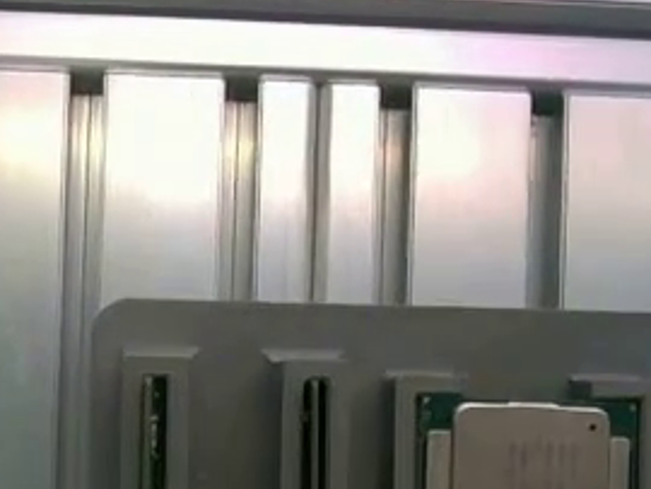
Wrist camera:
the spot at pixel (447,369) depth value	9.5 inches
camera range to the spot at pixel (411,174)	10.1 inches
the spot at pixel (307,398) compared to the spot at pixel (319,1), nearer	The spot at pixel (307,398)
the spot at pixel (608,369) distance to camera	9.8 inches
